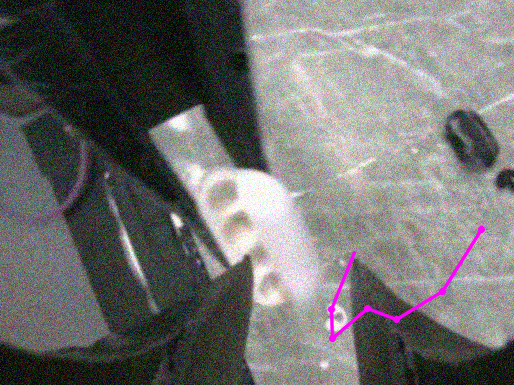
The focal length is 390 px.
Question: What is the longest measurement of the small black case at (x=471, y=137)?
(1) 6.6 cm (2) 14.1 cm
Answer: 1

